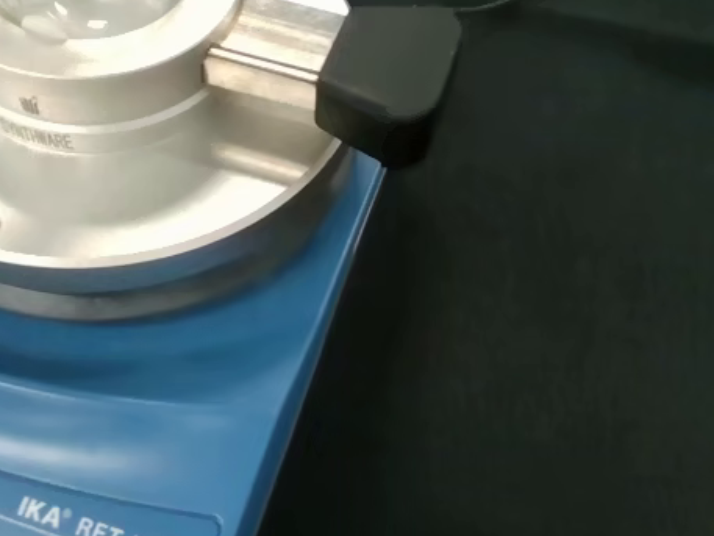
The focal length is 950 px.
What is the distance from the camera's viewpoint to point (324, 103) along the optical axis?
0.754 feet

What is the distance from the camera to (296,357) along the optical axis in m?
0.25

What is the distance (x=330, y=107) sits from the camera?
0.753 ft

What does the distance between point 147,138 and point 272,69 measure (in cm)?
3.6

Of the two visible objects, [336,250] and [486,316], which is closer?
[336,250]

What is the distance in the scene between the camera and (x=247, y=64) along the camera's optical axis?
0.24m

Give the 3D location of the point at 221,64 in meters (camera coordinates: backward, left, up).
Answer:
(-0.237, 0.034, 0.051)

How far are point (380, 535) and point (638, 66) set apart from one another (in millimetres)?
229

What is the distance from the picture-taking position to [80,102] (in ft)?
0.75

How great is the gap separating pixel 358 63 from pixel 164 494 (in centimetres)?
11.4

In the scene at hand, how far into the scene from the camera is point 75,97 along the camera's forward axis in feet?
0.75

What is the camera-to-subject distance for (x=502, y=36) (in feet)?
1.34

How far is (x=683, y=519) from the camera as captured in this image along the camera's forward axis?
29.5cm

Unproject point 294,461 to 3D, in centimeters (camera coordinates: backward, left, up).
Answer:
(-29.8, 1.9, -6.0)

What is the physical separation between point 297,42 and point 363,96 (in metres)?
0.03

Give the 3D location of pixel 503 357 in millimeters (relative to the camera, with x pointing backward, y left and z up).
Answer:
(-322, -49, -30)

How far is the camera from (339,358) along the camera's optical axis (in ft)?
1.04

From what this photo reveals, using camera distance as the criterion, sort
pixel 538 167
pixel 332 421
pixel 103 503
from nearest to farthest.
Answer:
1. pixel 103 503
2. pixel 332 421
3. pixel 538 167

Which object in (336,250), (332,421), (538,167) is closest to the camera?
(336,250)

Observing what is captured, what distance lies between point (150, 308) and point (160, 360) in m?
0.01

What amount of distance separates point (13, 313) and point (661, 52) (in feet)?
0.95

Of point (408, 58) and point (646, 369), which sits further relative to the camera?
point (646, 369)

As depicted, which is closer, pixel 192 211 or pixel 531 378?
pixel 192 211
